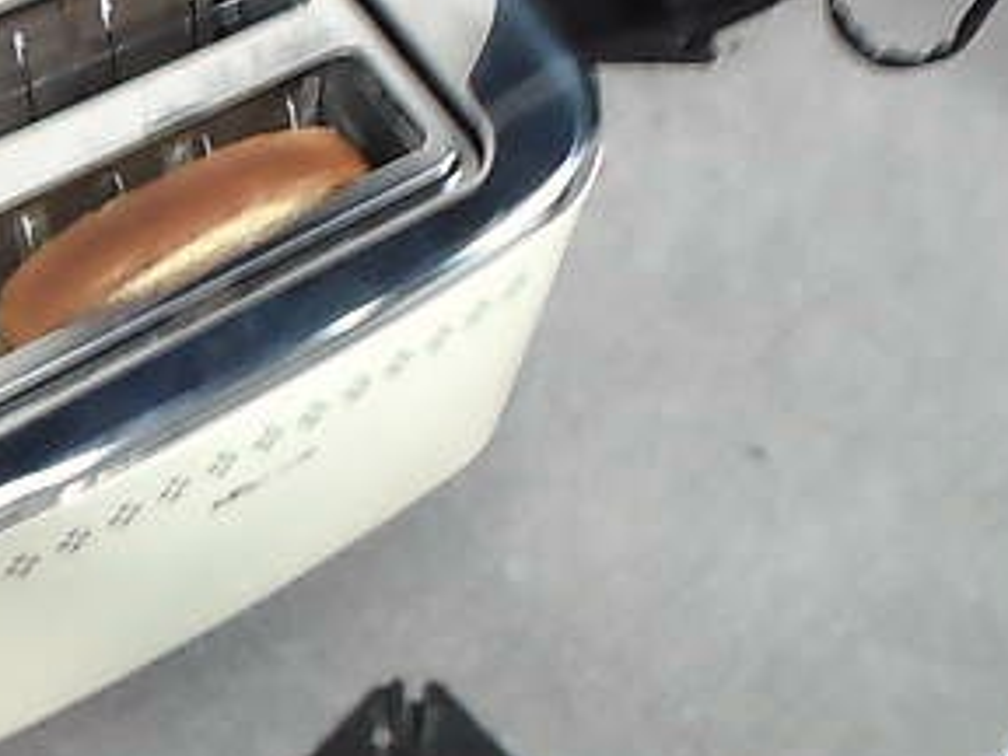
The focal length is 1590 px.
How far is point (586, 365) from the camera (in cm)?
58.4
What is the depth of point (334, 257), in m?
0.378
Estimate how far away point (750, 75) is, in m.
0.655
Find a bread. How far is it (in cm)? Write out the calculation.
Location: (152, 239)
Endpoints: (147, 186), (192, 277)
Size in the image = √((192 − 147)² + (277 − 186)²) = 102 px
Physical size ≈ 2.5 cm
Distance = focal length × physical size / size in the image = 1590 × 2.5 / 102 = 39.0 cm
